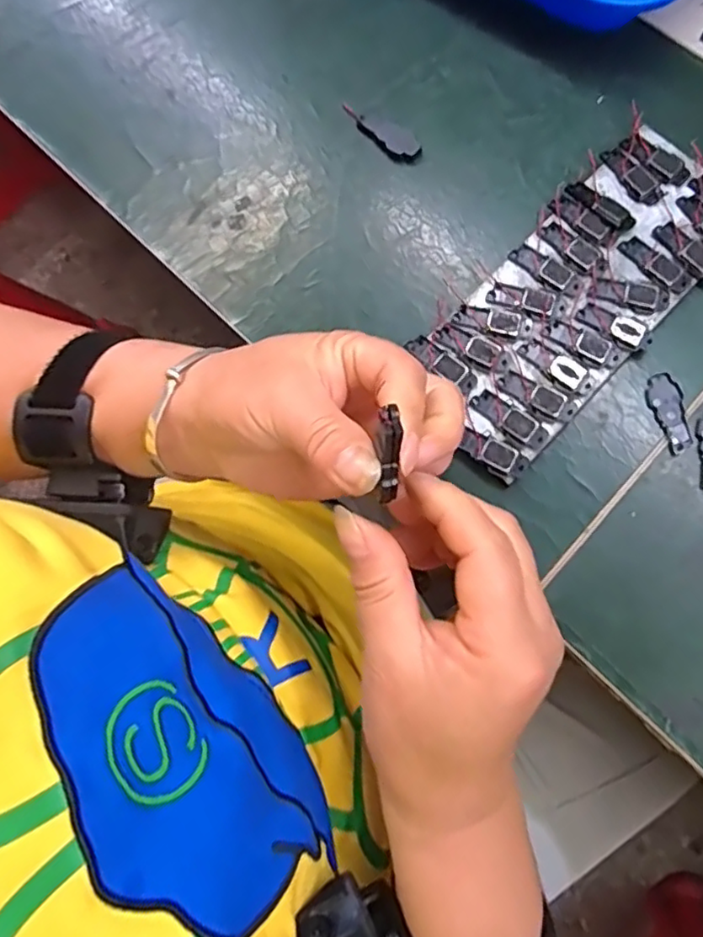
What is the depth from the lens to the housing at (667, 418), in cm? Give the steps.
Opposite edges: (653, 375), (688, 447)
Real size across the view ≈ 3.9 cm
Apparent size = sqrt((688 - 653)^2 + (447 - 375)^2) = 80 px
Focal length ≈ 610 px
Distance = focal length * real size / apparent size = 610 * 3.9 / 80 = 29.7 cm
